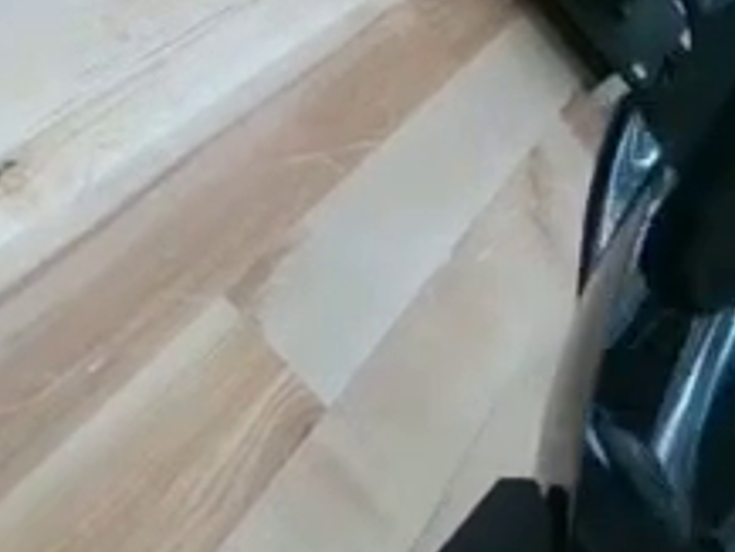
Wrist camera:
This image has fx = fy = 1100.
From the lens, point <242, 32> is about 0.37 m away.
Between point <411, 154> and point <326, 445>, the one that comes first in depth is point <326, 445>.
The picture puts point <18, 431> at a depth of 0.25 m.
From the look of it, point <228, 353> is 0.30 m from the camera.
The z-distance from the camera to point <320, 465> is 0.30 m.
